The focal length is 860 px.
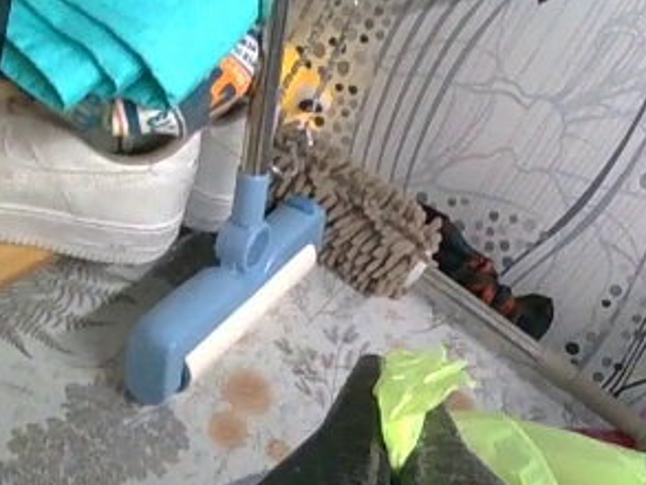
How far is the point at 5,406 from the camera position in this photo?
566 mm

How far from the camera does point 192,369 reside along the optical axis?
23.78 inches

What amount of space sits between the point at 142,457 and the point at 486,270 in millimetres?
429

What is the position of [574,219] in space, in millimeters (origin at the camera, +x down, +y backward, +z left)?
(-23, -832, -249)

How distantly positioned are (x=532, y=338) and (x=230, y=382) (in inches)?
11.91

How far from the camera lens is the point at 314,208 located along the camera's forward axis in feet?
2.424

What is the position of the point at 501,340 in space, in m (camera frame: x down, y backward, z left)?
(0.092, -0.793, -0.169)

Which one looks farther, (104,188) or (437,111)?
(437,111)

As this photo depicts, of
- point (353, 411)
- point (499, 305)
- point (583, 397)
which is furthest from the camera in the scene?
point (499, 305)

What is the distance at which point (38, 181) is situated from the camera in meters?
0.594

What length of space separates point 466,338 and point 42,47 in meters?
0.479

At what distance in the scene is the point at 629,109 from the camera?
2.508 feet

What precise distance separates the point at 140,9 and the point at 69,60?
46mm

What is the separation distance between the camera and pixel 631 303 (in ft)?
2.726

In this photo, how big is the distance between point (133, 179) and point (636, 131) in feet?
1.477

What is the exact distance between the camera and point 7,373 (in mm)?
584

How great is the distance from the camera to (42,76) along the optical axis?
1.496 feet

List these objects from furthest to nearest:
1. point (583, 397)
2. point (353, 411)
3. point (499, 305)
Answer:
1. point (499, 305)
2. point (583, 397)
3. point (353, 411)

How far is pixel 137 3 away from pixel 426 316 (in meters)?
0.429

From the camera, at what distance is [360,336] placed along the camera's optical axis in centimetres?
74.4

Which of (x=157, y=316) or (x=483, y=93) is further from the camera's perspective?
(x=483, y=93)

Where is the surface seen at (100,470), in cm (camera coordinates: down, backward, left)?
(14.7, -55.7, 14.2)

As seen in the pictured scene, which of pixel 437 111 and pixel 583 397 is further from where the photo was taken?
pixel 437 111
